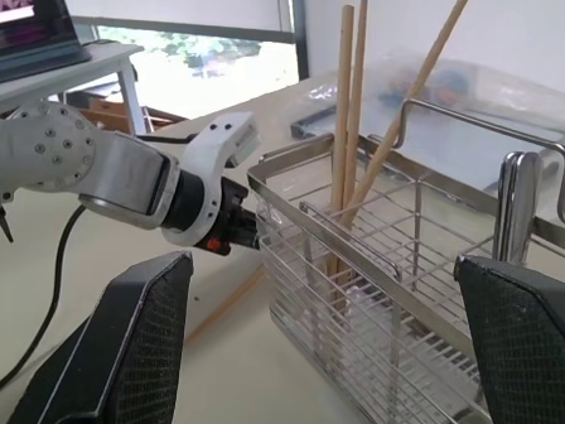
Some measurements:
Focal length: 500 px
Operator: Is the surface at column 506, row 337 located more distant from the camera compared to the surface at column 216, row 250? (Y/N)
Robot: N
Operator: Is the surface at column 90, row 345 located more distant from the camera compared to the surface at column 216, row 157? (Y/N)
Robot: N
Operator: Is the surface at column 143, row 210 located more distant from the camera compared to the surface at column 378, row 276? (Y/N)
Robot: Y
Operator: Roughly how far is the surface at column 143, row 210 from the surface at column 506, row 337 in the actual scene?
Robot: around 306 mm
